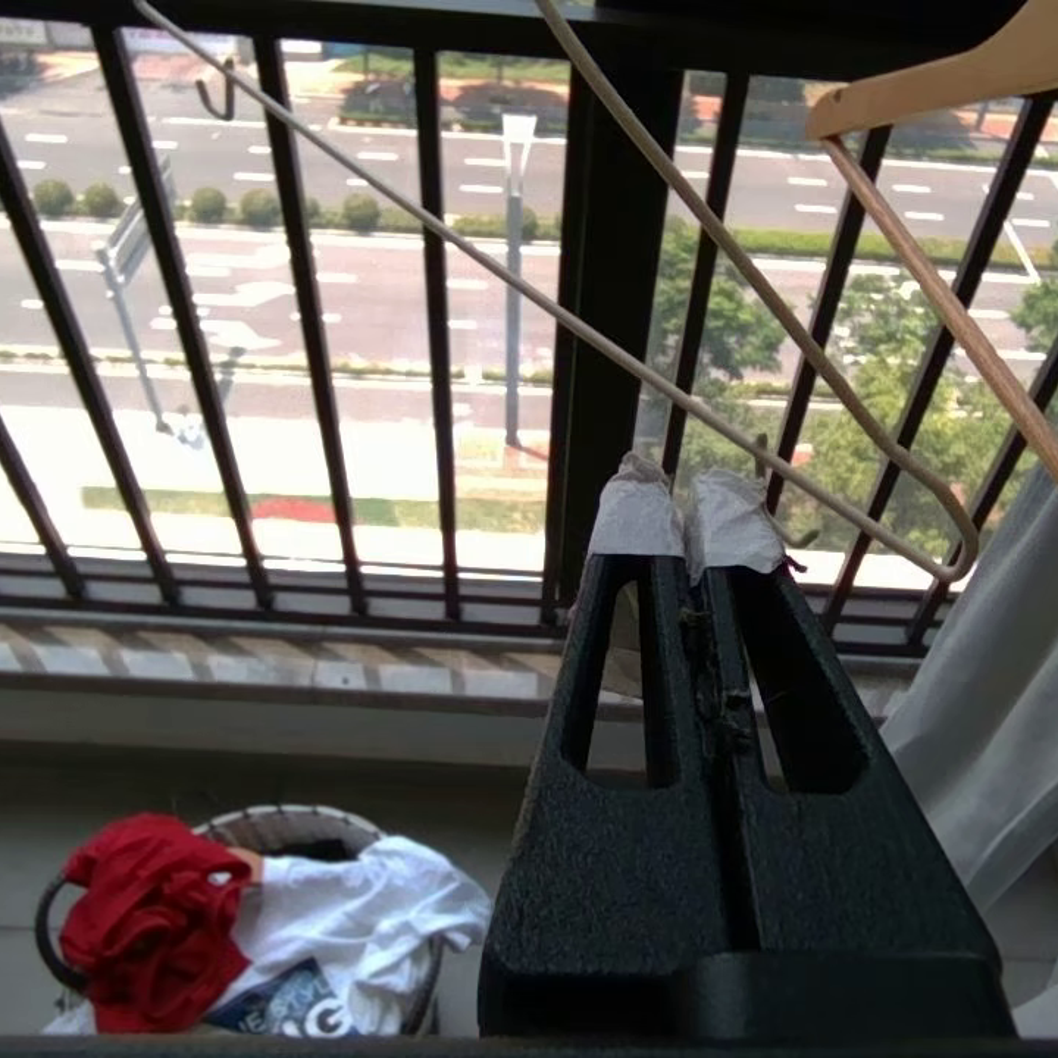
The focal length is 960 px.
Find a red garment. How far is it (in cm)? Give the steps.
Location: (146, 942)
Edges: (67, 921), (233, 926)
Span in the image = √((233 - 67)² + (926 - 921)²) = 166 px
Physical span ≈ 15.8 cm
Depth = focal length × physical span / span in the image = 960 × 15.8 / 166 = 91.4 cm
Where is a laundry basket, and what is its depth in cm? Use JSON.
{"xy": [316, 832], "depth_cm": 111.2}
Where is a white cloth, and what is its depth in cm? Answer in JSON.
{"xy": [341, 920], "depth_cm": 100.0}
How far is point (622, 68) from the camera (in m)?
0.74
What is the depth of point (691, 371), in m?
1.00
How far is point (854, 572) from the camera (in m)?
1.19
